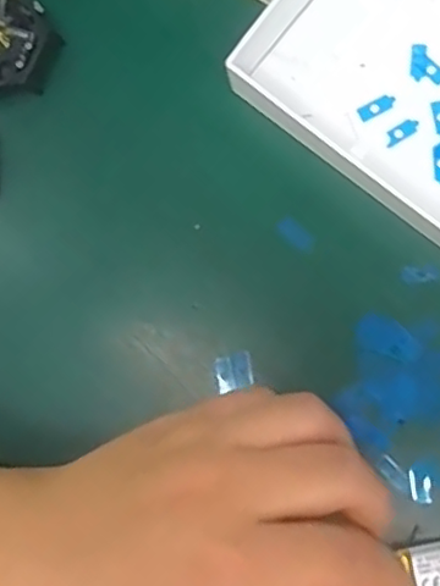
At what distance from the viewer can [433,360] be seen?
0.913 feet

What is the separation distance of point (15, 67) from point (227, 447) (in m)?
0.20

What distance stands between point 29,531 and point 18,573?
0.01 metres

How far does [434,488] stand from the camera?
272mm

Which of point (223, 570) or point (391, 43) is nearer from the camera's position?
point (223, 570)

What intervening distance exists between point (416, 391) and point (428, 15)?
0.16m

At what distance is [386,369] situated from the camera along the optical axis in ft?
0.92

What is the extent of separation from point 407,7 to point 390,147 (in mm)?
62

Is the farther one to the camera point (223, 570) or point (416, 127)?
point (416, 127)

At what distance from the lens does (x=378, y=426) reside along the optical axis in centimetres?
27.8

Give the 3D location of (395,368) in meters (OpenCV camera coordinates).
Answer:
(0.071, 0.030, 0.280)

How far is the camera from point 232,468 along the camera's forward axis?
0.714 ft

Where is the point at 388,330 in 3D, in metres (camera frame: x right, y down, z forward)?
(0.068, 0.015, 0.280)

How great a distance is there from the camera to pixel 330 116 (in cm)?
29.5

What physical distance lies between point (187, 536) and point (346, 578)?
0.158 ft

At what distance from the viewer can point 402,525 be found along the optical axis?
26.9 cm

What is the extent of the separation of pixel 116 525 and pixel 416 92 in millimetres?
207

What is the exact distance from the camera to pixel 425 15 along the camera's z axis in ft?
0.97

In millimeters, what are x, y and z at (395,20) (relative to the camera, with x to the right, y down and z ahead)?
(75, -117, 297)

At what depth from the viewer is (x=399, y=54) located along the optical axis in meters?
0.29

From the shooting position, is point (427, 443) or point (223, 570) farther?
point (427, 443)
